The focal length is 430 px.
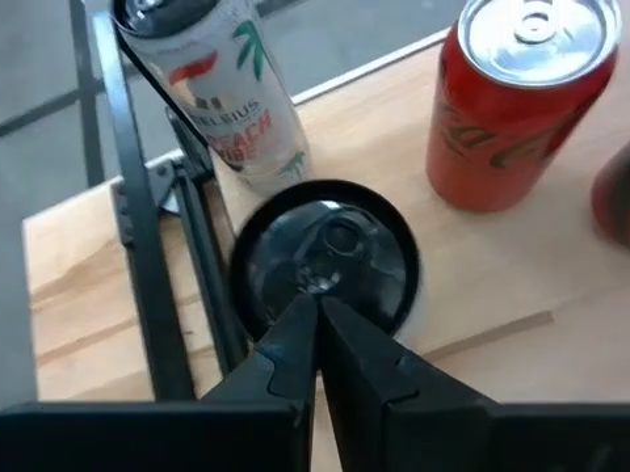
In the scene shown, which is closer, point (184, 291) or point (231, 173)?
point (231, 173)

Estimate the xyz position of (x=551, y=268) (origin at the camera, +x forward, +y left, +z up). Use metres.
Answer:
(0.256, -0.135, -0.019)

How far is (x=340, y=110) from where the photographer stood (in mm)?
312

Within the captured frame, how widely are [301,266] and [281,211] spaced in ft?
0.063

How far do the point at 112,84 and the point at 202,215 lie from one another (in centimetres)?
16.1

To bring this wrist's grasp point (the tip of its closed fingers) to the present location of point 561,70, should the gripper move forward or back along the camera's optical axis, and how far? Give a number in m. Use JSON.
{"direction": "forward", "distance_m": 0.049}

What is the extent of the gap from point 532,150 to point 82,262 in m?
0.353

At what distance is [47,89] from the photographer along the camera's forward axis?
163.9cm

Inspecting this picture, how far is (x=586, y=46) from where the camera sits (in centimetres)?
16.0

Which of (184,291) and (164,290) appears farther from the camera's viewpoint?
(184,291)

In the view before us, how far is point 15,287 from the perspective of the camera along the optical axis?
1379 millimetres

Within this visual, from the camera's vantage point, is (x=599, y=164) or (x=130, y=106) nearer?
(x=130, y=106)

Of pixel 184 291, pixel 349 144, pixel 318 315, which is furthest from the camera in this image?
pixel 184 291

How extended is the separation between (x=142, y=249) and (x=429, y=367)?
0.389 feet

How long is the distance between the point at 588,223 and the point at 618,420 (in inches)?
10.24

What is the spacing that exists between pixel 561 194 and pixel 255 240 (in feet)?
0.709

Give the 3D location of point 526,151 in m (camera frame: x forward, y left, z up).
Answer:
(0.191, -0.091, 0.037)

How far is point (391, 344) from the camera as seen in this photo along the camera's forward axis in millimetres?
78

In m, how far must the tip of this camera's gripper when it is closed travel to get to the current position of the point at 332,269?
0.018

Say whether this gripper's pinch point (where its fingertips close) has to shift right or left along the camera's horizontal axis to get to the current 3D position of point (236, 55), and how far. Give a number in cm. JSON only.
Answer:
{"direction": "left", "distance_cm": 3.4}

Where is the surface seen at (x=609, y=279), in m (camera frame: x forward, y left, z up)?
(0.249, -0.163, -0.025)

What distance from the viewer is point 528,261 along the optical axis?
25.9 cm

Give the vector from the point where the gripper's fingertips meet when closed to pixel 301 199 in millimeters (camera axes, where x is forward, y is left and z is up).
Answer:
(23, 5, 31)

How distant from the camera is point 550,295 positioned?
25.2cm

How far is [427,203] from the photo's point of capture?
28.0 centimetres

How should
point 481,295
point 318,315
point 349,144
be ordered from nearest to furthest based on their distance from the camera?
point 318,315 → point 481,295 → point 349,144

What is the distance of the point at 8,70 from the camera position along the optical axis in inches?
67.93
